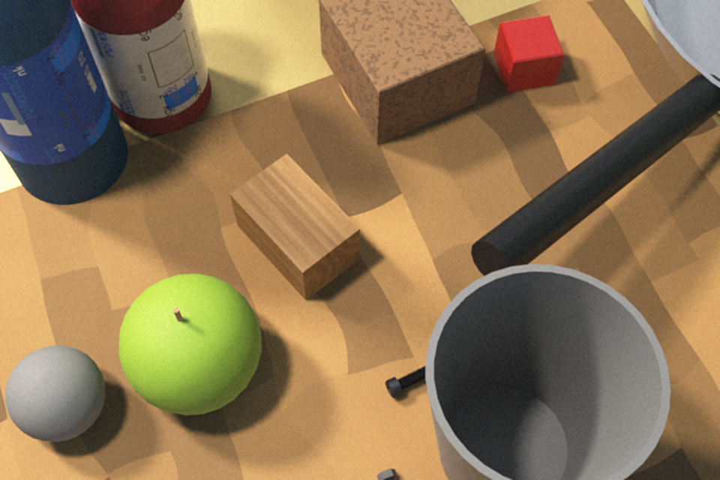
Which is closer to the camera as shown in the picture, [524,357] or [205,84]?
[524,357]

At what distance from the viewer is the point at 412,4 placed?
0.48 meters

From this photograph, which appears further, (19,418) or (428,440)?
(428,440)

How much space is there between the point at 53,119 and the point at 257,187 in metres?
0.10

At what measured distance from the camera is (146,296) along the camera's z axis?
40.1 cm

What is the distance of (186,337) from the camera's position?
1.266 feet

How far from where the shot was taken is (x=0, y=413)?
1.409 feet

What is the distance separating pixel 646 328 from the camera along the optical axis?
1.110 feet

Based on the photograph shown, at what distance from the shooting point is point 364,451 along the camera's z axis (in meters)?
0.42

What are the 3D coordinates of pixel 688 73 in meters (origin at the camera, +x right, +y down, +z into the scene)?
(0.175, -0.089, 0.488)

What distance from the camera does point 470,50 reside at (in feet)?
1.53

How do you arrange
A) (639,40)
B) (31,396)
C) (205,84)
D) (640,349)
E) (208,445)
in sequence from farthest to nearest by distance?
(639,40) → (205,84) → (208,445) → (31,396) → (640,349)

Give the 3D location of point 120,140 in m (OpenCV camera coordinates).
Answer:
(-0.125, -0.052, 0.479)

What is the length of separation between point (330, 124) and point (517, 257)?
0.16m

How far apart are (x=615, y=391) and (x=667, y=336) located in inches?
3.74

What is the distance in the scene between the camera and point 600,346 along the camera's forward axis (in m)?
0.37

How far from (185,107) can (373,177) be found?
107 millimetres

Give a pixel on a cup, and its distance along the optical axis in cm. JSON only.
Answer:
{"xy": [544, 379], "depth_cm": 41.4}

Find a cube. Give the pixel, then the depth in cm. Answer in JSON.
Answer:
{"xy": [528, 53], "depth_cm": 49.2}
